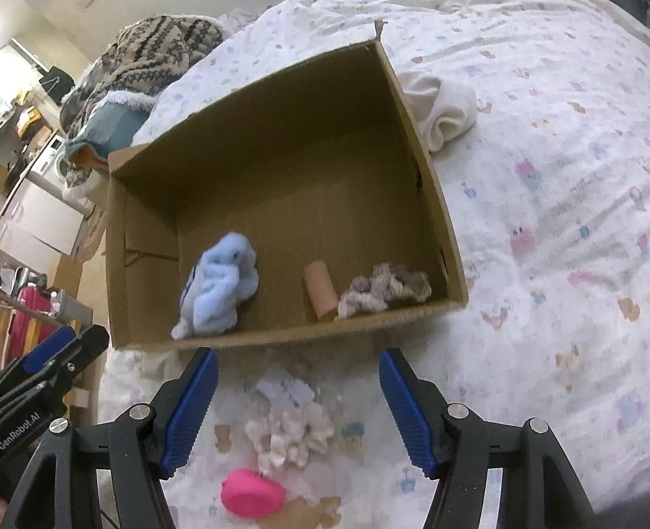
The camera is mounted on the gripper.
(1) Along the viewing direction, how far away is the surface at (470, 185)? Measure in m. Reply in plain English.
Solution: The surface at (470, 185) is at a depth of 0.25 meters.
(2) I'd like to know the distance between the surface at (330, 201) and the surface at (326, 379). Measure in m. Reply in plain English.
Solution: The Euclidean distance from the surface at (330, 201) to the surface at (326, 379) measures 0.16 meters.
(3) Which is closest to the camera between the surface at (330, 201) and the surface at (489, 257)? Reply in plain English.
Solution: Between the surface at (489, 257) and the surface at (330, 201), the nearer to the camera turns out to be the surface at (489, 257).
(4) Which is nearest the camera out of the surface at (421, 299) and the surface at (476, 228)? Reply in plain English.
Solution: Between the surface at (421, 299) and the surface at (476, 228), the one more in the foreground is the surface at (421, 299).
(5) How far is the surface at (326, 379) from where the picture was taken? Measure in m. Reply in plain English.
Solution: The picture puts the surface at (326, 379) at a depth of 0.22 meters.
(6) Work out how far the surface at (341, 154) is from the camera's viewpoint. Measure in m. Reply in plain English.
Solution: The estimated depth of the surface at (341, 154) from the camera is 0.27 meters.
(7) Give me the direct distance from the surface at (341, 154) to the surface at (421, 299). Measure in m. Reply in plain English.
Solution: Going straight from the surface at (341, 154) to the surface at (421, 299) covers 0.15 meters.
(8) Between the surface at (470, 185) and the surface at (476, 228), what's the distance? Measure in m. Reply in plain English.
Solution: A straight line from the surface at (470, 185) to the surface at (476, 228) would be 0.05 meters long.
